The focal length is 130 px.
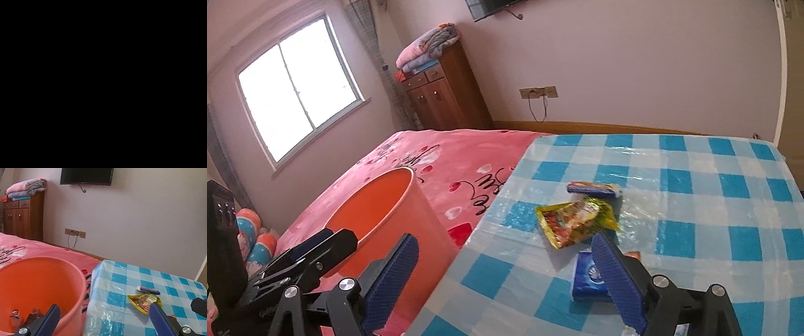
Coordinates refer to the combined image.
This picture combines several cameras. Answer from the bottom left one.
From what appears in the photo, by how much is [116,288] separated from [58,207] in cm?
171.0

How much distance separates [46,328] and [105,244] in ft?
5.38

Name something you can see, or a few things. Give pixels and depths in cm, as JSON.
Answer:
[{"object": "black television", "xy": [87, 169], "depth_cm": 132.3}, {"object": "wooden cabinet", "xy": [24, 215], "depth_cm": 160.8}, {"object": "orange bucket", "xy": [4, 280], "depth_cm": 21.2}]

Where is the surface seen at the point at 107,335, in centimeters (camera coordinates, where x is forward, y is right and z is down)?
(23.3, 1.0, 18.5)

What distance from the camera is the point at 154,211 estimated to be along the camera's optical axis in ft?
4.39

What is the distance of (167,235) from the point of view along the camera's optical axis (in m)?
1.38

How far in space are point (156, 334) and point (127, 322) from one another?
0.281 ft

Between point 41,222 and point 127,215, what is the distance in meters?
1.37

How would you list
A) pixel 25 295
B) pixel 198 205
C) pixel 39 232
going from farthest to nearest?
pixel 39 232
pixel 198 205
pixel 25 295

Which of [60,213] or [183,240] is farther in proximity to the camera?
[60,213]

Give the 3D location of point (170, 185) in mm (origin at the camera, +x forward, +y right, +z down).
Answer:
(1159, 760, -806)

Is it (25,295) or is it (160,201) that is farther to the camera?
(160,201)

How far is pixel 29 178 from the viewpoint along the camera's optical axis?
1691mm

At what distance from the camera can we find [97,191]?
1471mm

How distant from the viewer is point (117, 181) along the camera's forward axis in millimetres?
1349

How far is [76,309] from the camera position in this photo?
0.15 m

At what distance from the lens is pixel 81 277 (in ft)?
0.72

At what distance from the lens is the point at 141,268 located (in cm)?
55.8
